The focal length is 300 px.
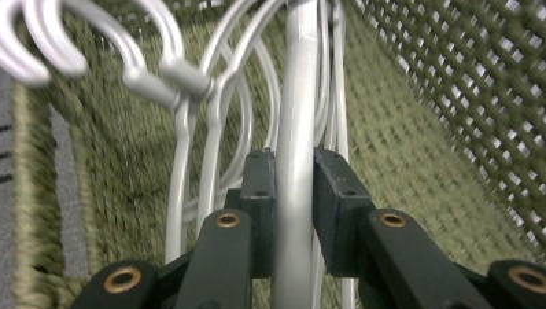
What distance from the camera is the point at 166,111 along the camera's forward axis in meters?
0.236

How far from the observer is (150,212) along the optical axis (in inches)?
8.01

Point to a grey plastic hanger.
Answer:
(292, 111)

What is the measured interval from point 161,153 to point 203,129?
0.119ft

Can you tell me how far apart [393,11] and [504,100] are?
0.120m

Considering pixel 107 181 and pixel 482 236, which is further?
pixel 482 236

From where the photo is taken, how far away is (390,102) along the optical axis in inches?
9.96

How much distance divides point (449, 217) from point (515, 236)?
0.152 ft

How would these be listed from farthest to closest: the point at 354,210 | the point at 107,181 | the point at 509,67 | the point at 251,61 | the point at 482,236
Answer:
the point at 251,61, the point at 482,236, the point at 509,67, the point at 107,181, the point at 354,210

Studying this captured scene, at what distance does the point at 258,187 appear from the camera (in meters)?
0.080

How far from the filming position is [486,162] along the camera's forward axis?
0.225 metres

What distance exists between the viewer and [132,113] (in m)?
0.233

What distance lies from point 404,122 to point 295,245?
19.4 cm

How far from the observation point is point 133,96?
0.786 ft

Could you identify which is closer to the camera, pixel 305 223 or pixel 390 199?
pixel 305 223

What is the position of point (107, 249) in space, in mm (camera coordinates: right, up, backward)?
(-75, -43, -133)

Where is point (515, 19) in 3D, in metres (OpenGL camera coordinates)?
(0.141, 0.078, -0.175)

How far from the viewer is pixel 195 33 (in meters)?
0.272
